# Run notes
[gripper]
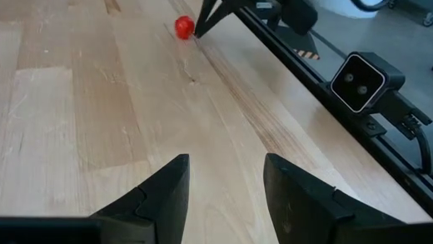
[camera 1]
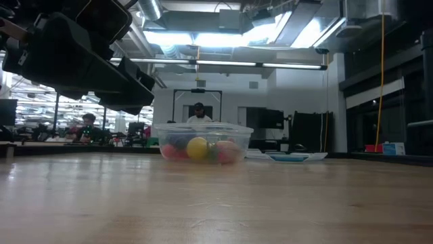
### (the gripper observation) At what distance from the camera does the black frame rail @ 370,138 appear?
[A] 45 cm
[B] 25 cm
B

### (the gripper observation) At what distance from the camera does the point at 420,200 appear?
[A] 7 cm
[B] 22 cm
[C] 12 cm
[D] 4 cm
B

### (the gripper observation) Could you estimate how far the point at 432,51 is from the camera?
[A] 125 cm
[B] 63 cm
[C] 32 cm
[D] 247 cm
D

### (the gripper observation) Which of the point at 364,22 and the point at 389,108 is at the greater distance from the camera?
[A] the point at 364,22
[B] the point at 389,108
A

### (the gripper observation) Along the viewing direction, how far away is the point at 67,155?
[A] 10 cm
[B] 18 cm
B

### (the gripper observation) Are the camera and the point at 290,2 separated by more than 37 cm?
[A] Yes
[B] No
B

